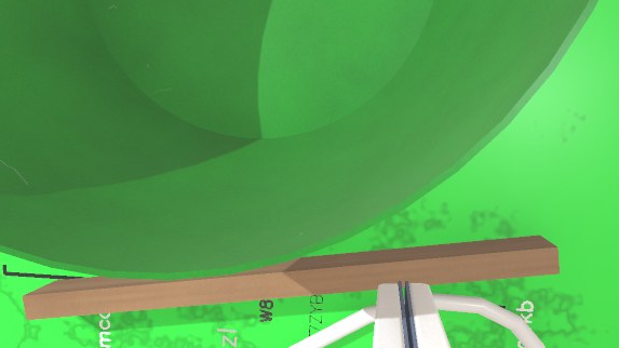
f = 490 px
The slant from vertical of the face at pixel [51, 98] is 18 degrees.
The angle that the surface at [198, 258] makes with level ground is 87 degrees.
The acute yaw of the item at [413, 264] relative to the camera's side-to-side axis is 7 degrees.
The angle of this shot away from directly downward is 10 degrees.
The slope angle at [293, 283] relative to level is 0 degrees.
